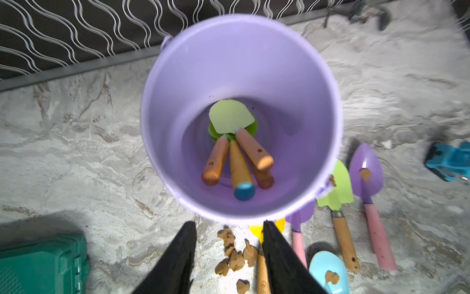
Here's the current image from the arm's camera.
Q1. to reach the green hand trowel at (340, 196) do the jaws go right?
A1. Yes

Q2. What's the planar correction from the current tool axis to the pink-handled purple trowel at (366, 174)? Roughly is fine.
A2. Right: 279 mm, then down: 125 mm

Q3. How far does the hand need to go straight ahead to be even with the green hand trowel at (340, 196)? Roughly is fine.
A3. 183 mm

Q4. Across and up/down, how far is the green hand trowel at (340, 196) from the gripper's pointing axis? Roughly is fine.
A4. Right: 219 mm, then down: 157 mm

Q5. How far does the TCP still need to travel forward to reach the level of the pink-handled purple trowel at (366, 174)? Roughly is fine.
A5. 209 mm

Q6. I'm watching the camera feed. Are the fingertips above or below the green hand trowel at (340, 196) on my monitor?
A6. Below

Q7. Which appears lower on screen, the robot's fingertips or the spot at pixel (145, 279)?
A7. The spot at pixel (145, 279)

